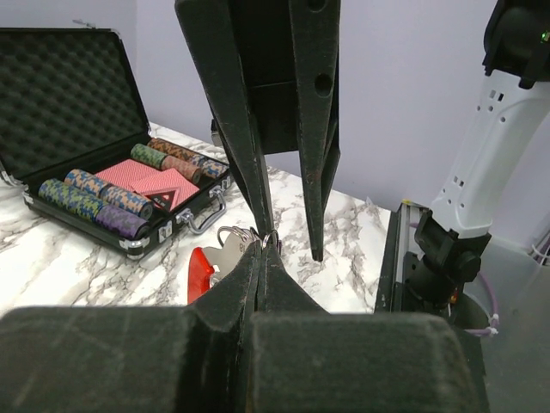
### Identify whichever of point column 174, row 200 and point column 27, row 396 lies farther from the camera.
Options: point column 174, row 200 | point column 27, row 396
point column 174, row 200

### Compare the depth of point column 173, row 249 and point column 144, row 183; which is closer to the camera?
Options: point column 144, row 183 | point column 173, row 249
point column 173, row 249

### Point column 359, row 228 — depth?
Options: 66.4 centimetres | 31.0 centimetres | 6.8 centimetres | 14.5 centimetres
66.4 centimetres

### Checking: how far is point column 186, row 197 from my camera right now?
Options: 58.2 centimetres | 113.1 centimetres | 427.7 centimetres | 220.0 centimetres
58.2 centimetres

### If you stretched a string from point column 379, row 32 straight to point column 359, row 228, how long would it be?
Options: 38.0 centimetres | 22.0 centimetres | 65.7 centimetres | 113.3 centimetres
38.0 centimetres

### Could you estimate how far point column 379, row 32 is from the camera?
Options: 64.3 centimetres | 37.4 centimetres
64.3 centimetres

